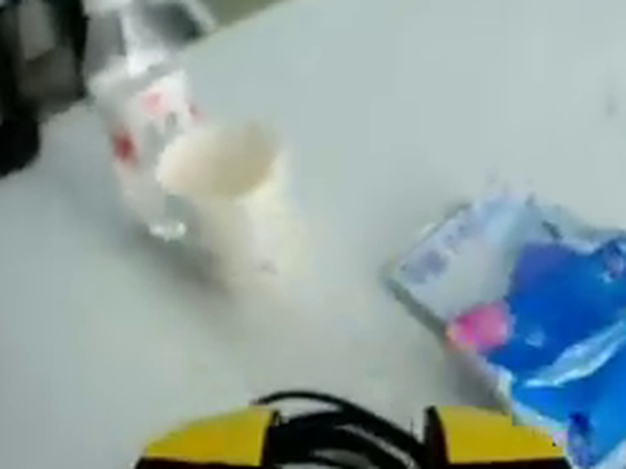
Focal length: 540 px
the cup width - 5.6 cm
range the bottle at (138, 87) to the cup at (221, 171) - 6.7 cm
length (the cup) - 9.6 cm
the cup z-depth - 30.1 cm
